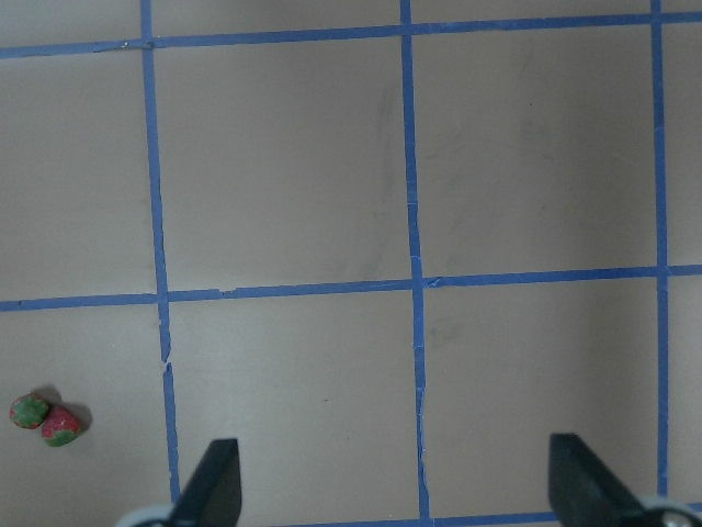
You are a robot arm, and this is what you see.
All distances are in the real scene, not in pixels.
**Please determine how far apart the spot at pixel <562, 482> and the spot at pixel <81, 397> are. Use a full sentence.**
The real-world distance between the spot at pixel <562, 482> and the spot at pixel <81, 397> is approximately 48.2 cm.

**Find how much deeper the spot at pixel <81, 397> is than the spot at pixel <562, 482> in this image. Use a full sentence.**
How much farther the spot at pixel <81, 397> is than the spot at pixel <562, 482> from the camera: 35.5 cm.

**Distance from the spot at pixel <580, 265> to the spot at pixel <364, 22>? Use a full sentence.**
The estimated distance from the spot at pixel <580, 265> to the spot at pixel <364, 22> is 30.7 cm.

